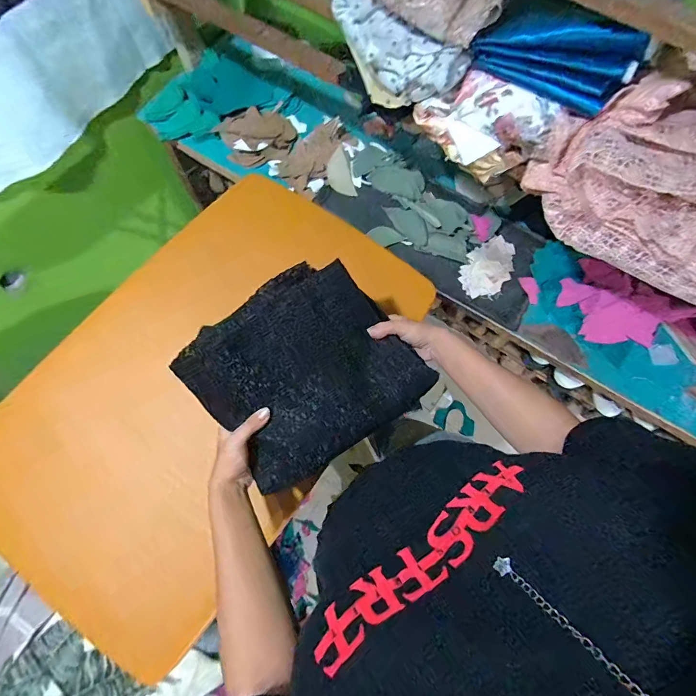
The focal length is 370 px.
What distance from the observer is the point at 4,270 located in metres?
0.960

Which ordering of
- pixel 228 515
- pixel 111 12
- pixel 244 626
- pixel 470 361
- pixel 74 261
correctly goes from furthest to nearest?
1. pixel 74 261
2. pixel 111 12
3. pixel 470 361
4. pixel 228 515
5. pixel 244 626

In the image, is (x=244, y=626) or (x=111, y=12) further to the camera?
(x=111, y=12)

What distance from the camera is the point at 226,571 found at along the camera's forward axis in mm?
388

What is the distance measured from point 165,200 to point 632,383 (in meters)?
1.413

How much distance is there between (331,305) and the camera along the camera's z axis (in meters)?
0.481

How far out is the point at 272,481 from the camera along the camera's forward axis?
0.462 meters

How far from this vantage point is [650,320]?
763 mm

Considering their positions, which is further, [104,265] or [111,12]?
[104,265]

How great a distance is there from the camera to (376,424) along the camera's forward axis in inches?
18.29

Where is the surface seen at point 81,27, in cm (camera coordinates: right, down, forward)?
(-55.4, -66.7, 76.2)

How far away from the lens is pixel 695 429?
72.8 cm

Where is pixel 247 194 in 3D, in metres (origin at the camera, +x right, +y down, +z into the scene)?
(-0.198, -0.303, 0.727)

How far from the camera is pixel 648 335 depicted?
0.758m

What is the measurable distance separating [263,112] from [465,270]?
63.4 centimetres

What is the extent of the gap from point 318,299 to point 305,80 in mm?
767

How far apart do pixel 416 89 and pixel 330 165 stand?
13.18 inches

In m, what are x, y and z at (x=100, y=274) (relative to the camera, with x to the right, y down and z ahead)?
(-0.807, -0.242, 1.213)

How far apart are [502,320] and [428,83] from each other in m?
0.466

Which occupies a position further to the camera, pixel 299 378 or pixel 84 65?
pixel 84 65

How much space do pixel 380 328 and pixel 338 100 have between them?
0.727 meters

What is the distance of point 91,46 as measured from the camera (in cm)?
79.6

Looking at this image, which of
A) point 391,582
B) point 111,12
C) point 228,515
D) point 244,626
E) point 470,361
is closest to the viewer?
point 391,582
